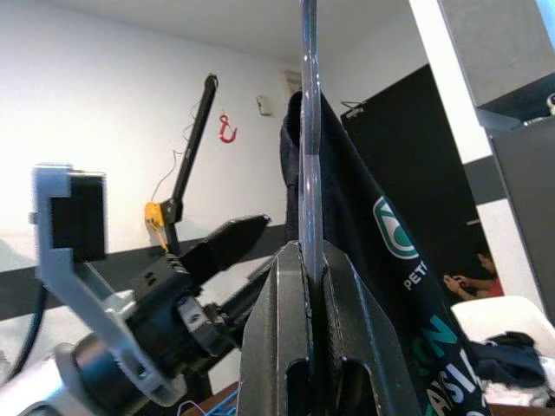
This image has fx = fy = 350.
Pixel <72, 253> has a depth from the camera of 16.3cm.
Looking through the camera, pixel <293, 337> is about 6.5cm away.
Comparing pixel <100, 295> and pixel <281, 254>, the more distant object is pixel <100, 295>.
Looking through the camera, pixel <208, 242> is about 24.1cm away.
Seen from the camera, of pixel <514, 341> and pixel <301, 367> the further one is pixel <514, 341>.
